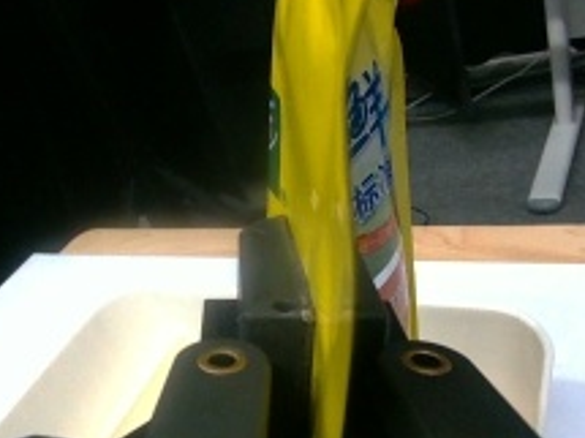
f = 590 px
From where the picture was taken, pixel (485,14) is about 2.06 m away.
The depth gap between pixel (379,409) and the farther pixel (447,191) is 1.62 m.
Pixel (344,248) lies at roughly 0.08 m from the camera.
The camera is separated from pixel (512,96) by 2.03 m.
The distance from the camera to pixel (431,50) minus the distance to pixel (567,189) comes out to 0.33 m.
